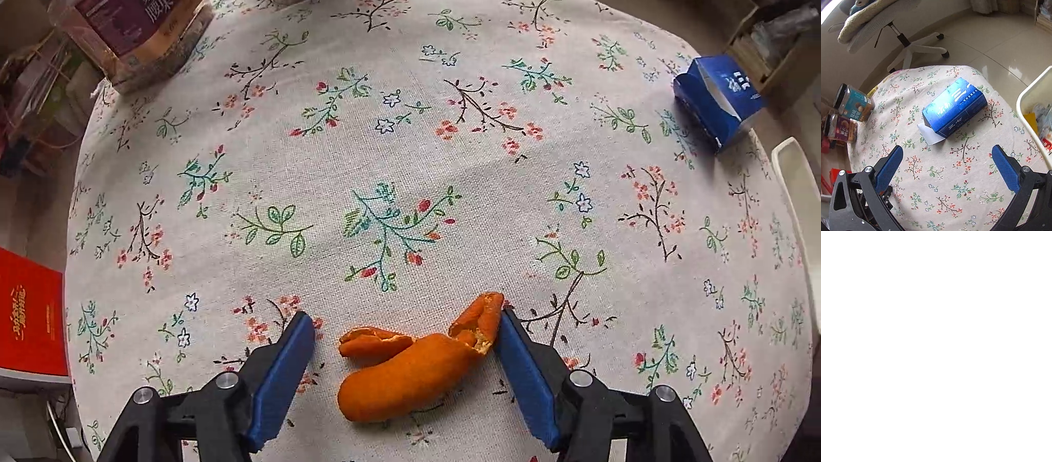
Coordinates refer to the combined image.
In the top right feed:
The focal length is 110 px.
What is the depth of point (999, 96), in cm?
21.0
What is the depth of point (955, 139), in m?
0.209
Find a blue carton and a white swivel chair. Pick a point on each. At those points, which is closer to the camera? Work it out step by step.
Blue carton: pixel (955, 108), depth ≈ 18.6 cm
White swivel chair: pixel (912, 46), depth ≈ 64.3 cm
Depths: 18.6 < 64.3
Answer: blue carton
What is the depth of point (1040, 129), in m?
0.269
